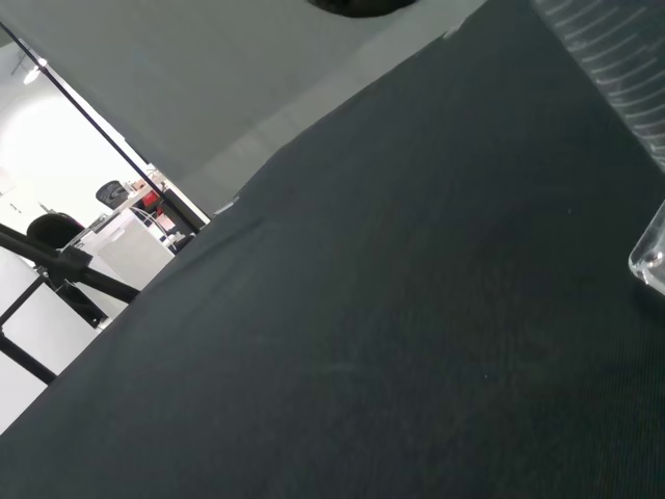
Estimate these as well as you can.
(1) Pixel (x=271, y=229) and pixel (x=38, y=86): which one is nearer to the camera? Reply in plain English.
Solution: Going with pixel (x=271, y=229).
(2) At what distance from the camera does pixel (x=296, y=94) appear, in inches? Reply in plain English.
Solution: That's 73.3 inches.
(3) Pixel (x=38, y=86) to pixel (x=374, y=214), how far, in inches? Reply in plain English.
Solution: It comes to 292.5 inches.
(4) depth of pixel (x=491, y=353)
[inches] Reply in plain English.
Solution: About 6.9 inches from the camera.
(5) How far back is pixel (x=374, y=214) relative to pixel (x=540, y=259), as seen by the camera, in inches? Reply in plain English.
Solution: Close to 6.1 inches.
